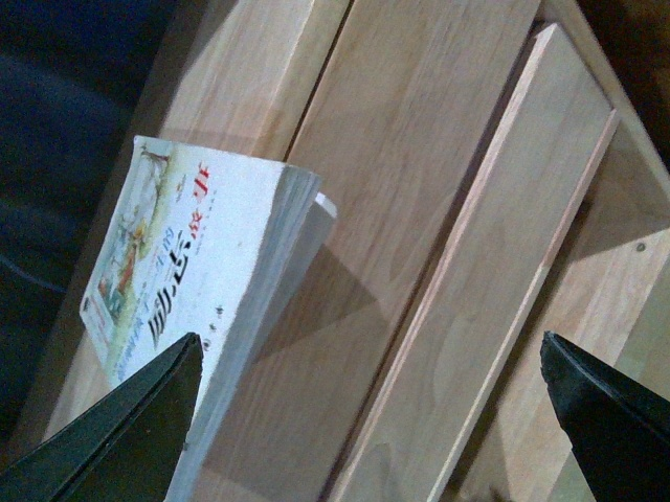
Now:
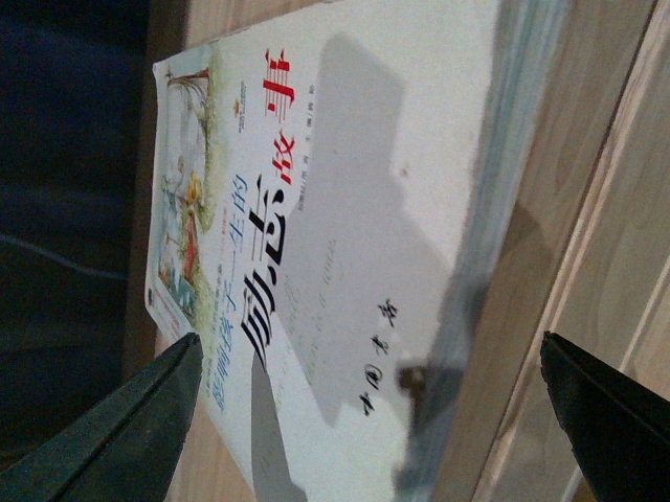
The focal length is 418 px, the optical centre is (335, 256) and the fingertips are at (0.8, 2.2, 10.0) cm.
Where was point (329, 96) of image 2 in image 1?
[221, 198]
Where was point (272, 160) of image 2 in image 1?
[189, 224]
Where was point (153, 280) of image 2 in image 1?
[92, 291]
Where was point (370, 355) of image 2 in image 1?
[207, 333]
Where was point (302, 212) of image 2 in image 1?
[196, 256]
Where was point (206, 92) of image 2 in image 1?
[164, 170]
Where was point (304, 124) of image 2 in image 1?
[207, 209]
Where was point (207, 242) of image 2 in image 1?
[141, 266]
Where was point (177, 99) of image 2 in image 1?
[145, 166]
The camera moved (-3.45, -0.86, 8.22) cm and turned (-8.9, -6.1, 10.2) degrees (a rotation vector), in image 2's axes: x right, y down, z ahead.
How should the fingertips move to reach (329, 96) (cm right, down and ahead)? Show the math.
Same point in image 1: (221, 198)
Lens distortion: small
Corrected for the turn = (221, 198) rotated by (8.9, 6.1, -10.2) degrees = (251, 150)
Parallax in x = 251 - 329 = -78 px
Pixels from centre = 251 - 335 = -84 px
Depth = (focal length × move right - pixels from centre × move ahead) / parallax = (418 × (-3.45) - (-84) × 8.22) / (-78) = (-1442.1 - (-690.48)) / (-78) = -751.62 / (-78) = 9.6 cm
Right of the camera = (x - centre x) × depth / focal length = (329 - 335) × 9.6 / 418 = -0.1 cm
Down from the camera = (y - centre y) × depth / focal length = (96 - 256) × 9.6 / 418 = -3.7 cm
From the fingertips = (right, down, depth) - fingertips = (-0.1, -3.7, 9.6) - (0.8, 2.2, 10.0) = (-0.9, -5.9, -0.4) cm
Between the fingers? no
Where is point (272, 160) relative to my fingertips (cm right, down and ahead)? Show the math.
Same point in image 1: (189, 224)
Lens distortion: small
Corrected for the turn = (189, 224) rotated by (8.9, 6.1, -10.2) degrees = (226, 182)
Parallax in x = 226 - 272 = -46 px
Pixels from centre = 226 - 335 = -109 px
Depth = (focal length × move right - pixels from centre × move ahead) / parallax = (418 × (-3.45) - (-109) × 8.22) / (-46) = (-1442.1 - (-895.98)) / (-46) = -546.12 / (-46) = 11.9 cm
Right of the camera = (x - centre x) × depth / focal length = (272 - 335) × 11.9 / 418 = -1.8 cm
Down from the camera = (y - centre y) × depth / focal length = (160 - 256) × 11.9 / 418 = -2.7 cm
From the fingertips = (right, down, depth) - fingertips = (-1.8, -2.7, 11.9) - (0.8, 2.2, 10.0) = (-2.6, -4.9, 1.9) cm
Between the fingers? no
